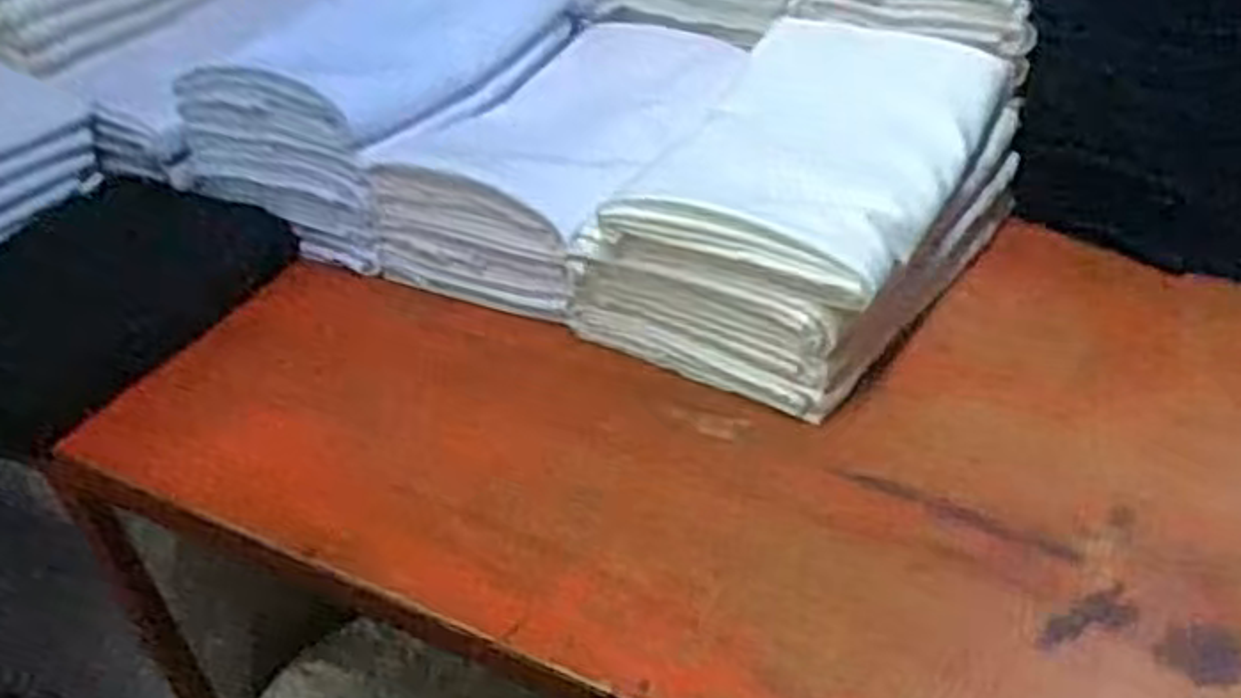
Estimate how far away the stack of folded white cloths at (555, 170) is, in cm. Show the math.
Edges: (383, 274), (747, 56)
True size ≈ 44.5 cm
Size in the image = √((747 − 383)² + (274 − 56)²) = 424 px
Focal length ≈ 1200 px
Depth = focal length × true size / size in the image = 1200 × 44.5 / 424 = 125.9 cm
